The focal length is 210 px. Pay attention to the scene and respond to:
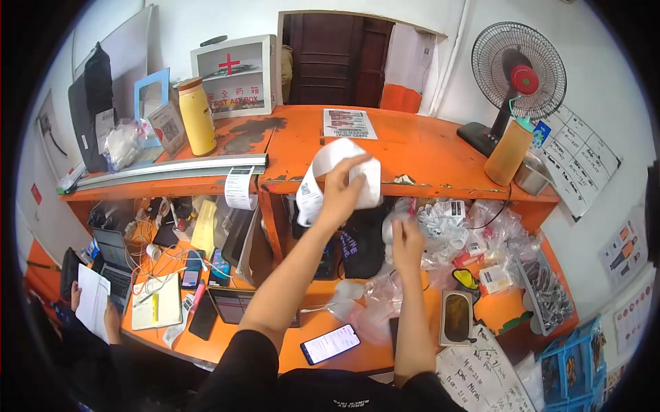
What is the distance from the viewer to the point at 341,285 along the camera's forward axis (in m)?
0.632

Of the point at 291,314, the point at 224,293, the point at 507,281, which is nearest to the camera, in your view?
the point at 291,314

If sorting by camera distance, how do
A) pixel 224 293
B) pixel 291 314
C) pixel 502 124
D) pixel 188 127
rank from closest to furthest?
pixel 291 314
pixel 188 127
pixel 224 293
pixel 502 124

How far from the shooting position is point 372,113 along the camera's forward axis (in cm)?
68.4

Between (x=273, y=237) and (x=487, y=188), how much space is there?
634 millimetres

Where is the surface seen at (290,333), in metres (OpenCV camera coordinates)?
(-0.156, 0.370, 0.566)

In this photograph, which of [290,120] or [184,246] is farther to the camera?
[184,246]

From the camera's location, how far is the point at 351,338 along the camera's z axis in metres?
0.556

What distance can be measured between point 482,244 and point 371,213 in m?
0.481

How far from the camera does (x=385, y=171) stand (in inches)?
18.22

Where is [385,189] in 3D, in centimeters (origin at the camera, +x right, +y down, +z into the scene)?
(9.5, -5.2, 44.2)

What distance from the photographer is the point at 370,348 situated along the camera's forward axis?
0.537 m

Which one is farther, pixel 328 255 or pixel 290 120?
pixel 328 255

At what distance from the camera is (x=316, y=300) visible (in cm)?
61.1

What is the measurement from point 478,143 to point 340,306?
75.3 cm

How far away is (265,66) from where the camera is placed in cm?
49.4

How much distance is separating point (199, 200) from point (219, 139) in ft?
0.912

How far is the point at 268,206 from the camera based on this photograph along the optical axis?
49.9cm

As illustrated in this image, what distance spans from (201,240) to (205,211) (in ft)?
0.390

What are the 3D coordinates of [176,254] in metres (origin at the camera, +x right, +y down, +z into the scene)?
(-0.685, 0.168, 0.672)

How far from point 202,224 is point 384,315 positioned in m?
0.728

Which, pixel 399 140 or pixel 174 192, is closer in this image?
pixel 174 192

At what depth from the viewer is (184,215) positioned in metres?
0.672
